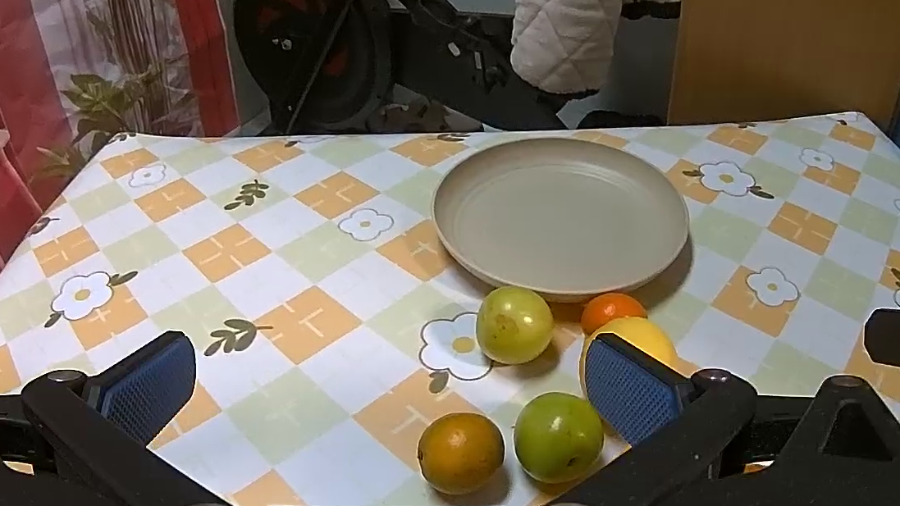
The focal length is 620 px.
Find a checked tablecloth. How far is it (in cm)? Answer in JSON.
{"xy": [280, 262], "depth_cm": 46.3}
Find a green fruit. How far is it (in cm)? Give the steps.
Location: (515, 324)
Edges: (476, 326), (555, 326)
Apparent size = 555 - 476 = 79 px
True size: about 4.7 cm
Distance = focal length * true size / apparent size = 620 * 4.7 / 79 = 36.9 cm
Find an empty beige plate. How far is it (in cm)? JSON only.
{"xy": [561, 213], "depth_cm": 47.2}
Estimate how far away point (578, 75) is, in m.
0.910
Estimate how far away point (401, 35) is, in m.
1.330
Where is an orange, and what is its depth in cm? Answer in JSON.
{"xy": [459, 453], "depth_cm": 27.6}
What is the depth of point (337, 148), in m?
0.601
